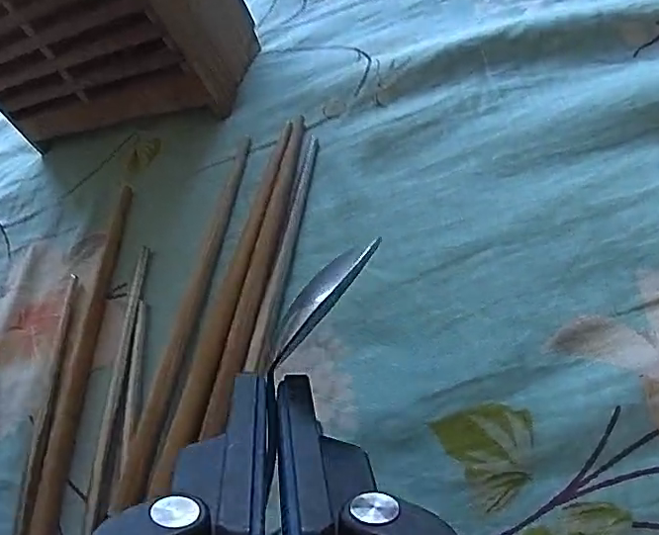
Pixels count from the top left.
In this image, the depth of the table at (646, 49) is roughly 19.4 cm.
The actual distance between the metal spoon at (329, 292) and point (246, 443) is close to 9.3 cm.
In this photo, of the metal spoon at (329, 292) and point (414, 534), the one closer to the camera is point (414, 534).
Between point (486, 373) and point (207, 274), the greater distance from the camera belongs to point (207, 274).
Of point (389, 27) and point (246, 443), nearest the camera position is point (246, 443).
The camera is separated from point (38, 322) by 23.6 cm.
